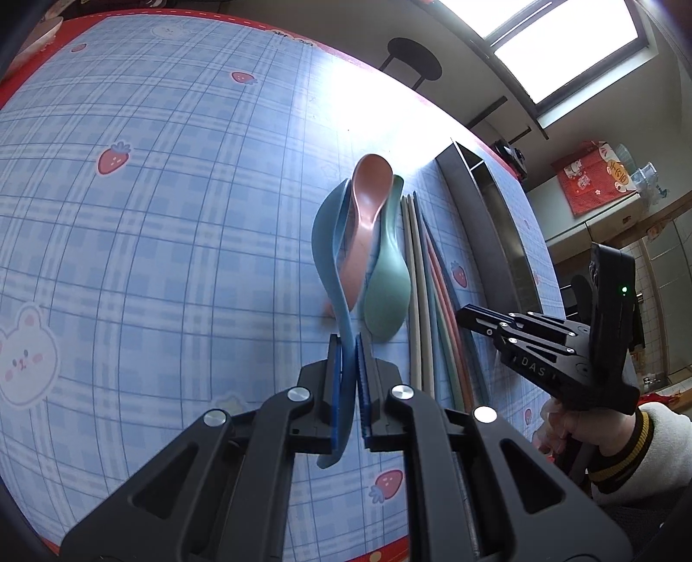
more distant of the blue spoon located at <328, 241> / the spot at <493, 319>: spot at <493, 319>
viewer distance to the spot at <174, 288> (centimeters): 12.2
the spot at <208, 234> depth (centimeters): 14.2
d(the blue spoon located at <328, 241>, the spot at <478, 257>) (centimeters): 23.4
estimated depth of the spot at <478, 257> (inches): 11.4
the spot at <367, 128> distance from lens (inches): 10.8
